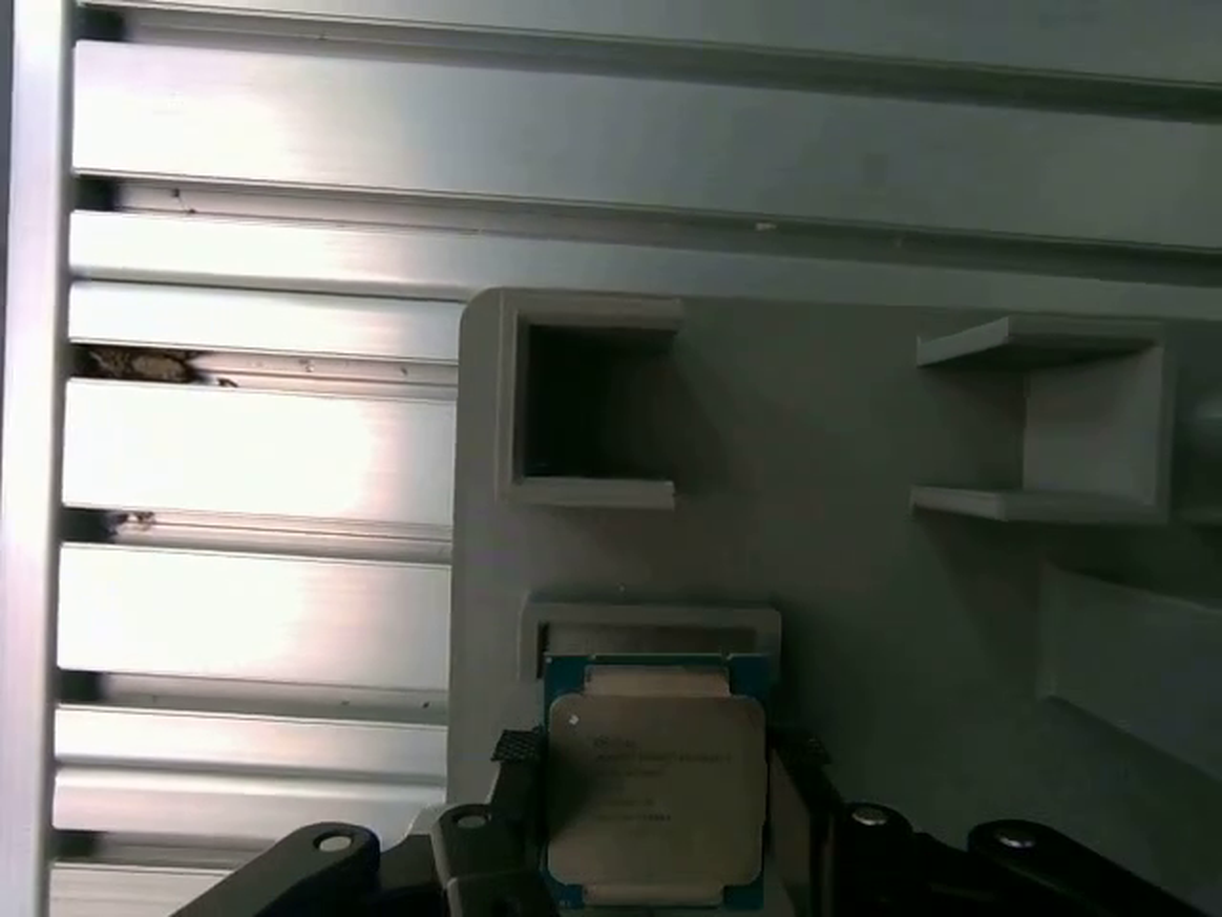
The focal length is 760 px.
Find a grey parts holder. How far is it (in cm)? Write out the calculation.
Location: (1096, 377)
Edges: (1039, 520), (1047, 317)
Apparent span = √((1047 - 1039)² + (520 - 317)²) = 203 px
Actual span ≈ 3.8 cm
Depth = focal length × actual span / apparent span = 760 × 3.8 / 203 = 14.2 cm
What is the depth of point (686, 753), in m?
0.14
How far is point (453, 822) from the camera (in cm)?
10.5
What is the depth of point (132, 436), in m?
0.18
